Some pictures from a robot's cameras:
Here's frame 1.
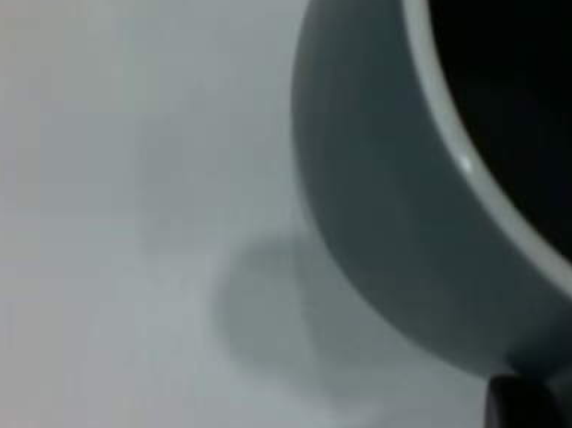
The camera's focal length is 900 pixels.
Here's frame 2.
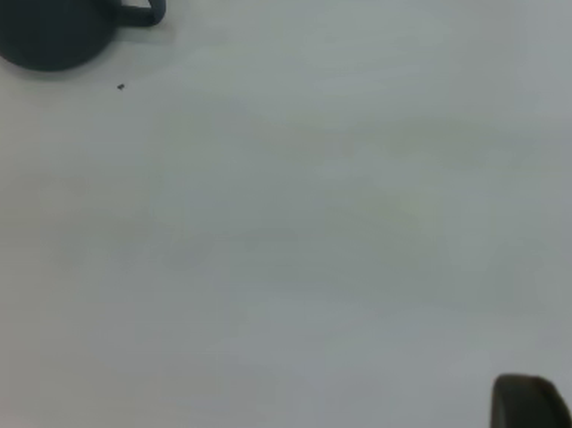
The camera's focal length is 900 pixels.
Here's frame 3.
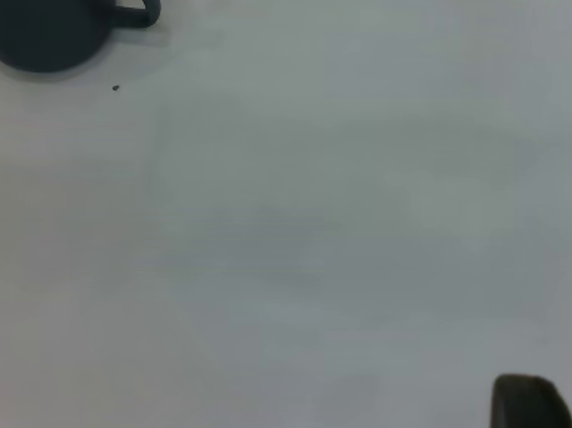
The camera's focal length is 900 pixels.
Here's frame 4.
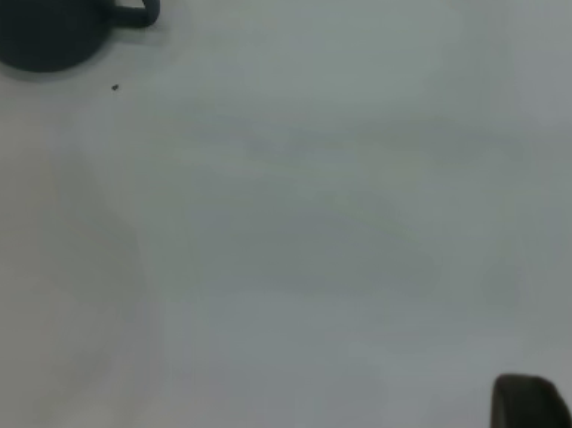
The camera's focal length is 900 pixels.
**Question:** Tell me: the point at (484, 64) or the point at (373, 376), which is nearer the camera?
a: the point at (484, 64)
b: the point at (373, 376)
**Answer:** b: the point at (373, 376)

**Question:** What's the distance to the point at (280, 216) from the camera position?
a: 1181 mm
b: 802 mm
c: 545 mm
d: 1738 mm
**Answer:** c: 545 mm

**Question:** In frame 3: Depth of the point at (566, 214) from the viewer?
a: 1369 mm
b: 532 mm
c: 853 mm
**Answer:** b: 532 mm

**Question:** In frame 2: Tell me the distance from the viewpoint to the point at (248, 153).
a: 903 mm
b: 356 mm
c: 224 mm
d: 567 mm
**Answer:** d: 567 mm

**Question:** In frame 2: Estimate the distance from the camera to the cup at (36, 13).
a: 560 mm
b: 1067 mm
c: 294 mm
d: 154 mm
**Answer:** a: 560 mm

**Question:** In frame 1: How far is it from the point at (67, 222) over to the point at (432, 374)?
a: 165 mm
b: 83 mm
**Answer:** b: 83 mm

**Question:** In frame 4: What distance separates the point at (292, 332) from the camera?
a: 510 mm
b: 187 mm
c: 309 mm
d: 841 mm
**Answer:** a: 510 mm

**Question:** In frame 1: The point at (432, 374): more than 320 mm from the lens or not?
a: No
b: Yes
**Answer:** a: No

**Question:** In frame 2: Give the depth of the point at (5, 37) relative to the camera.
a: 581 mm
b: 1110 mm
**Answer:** a: 581 mm

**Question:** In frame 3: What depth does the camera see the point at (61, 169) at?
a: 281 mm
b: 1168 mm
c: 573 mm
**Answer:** c: 573 mm

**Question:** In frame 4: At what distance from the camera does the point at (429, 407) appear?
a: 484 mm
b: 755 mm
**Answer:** a: 484 mm

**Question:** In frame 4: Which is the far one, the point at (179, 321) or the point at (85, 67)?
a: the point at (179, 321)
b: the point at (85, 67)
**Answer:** b: the point at (85, 67)

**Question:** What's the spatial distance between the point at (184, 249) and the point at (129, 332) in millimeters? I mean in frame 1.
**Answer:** 20 mm

